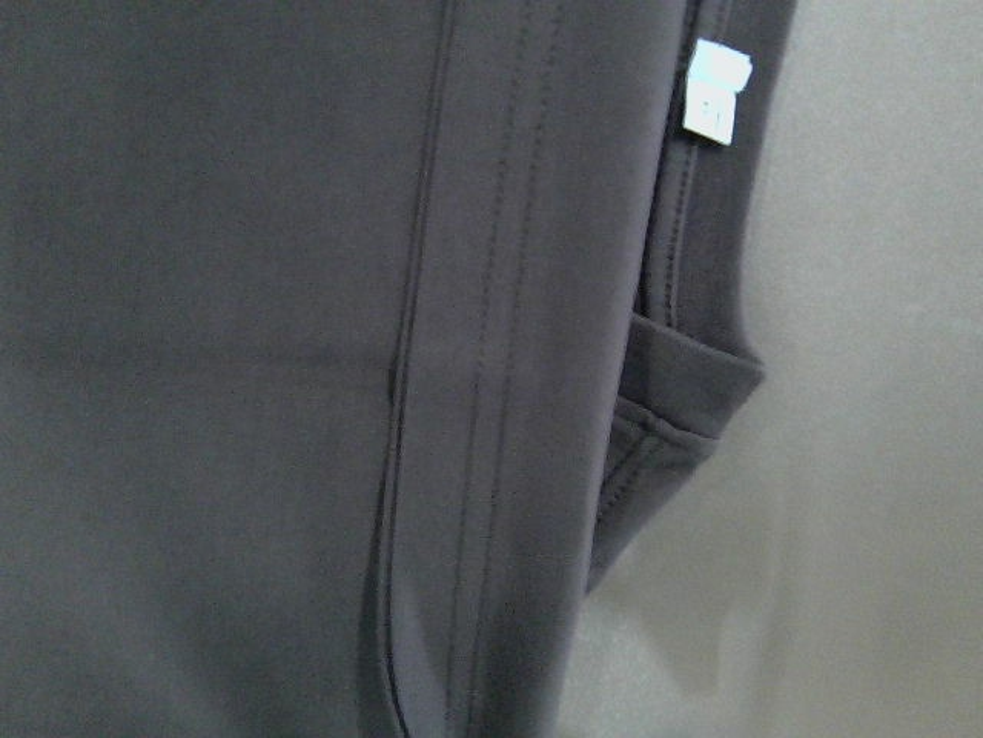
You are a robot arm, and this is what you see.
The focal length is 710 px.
Question: What distance separates the white label from the camera?
Answer: The white label sits about 5.8 inches away.

Question: wondering how long the white label is
Answer: It measures roughly 0.8 inches.

Question: How wide is the white label, so I know how far to open the claw?
Answer: Probably around 0.5 inches.

